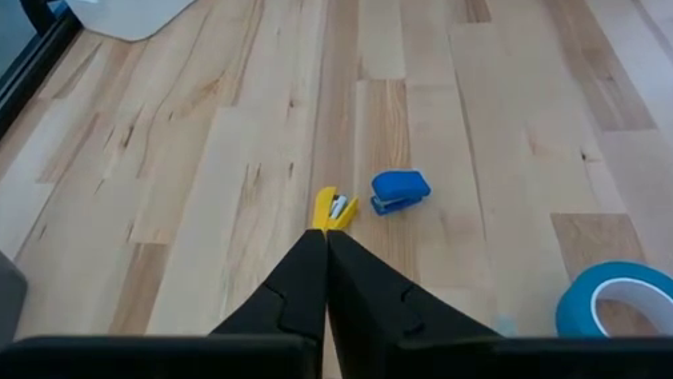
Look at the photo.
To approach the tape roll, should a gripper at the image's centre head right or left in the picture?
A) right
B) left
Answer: A)
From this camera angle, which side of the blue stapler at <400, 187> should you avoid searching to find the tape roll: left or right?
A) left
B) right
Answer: A)
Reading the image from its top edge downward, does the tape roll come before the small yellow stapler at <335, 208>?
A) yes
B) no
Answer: B)
